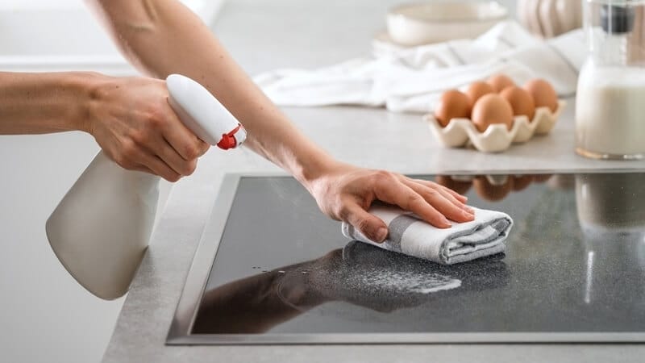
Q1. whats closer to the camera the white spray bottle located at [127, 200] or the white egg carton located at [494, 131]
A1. the white spray bottle

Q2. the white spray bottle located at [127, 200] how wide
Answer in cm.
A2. That'd be about 8.3 centimeters.

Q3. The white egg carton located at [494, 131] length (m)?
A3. Estimated 0.141 meters.

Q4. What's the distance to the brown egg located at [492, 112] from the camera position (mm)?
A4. The camera is 1732 millimeters from the brown egg located at [492, 112].

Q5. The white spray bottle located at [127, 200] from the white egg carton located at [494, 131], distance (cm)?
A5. I get 47.6 centimeters.

